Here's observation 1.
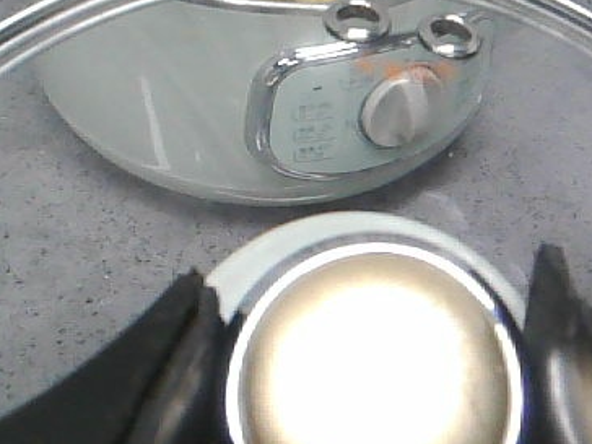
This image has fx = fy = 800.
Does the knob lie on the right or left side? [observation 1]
right
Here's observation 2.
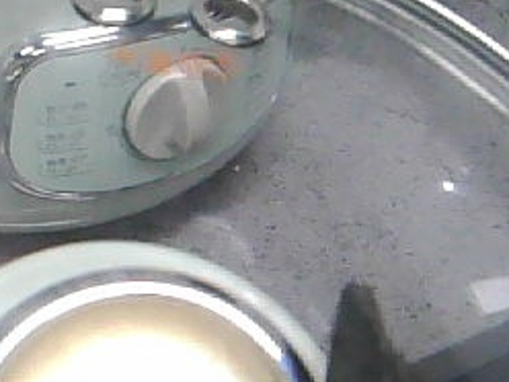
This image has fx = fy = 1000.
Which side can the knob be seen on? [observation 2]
left
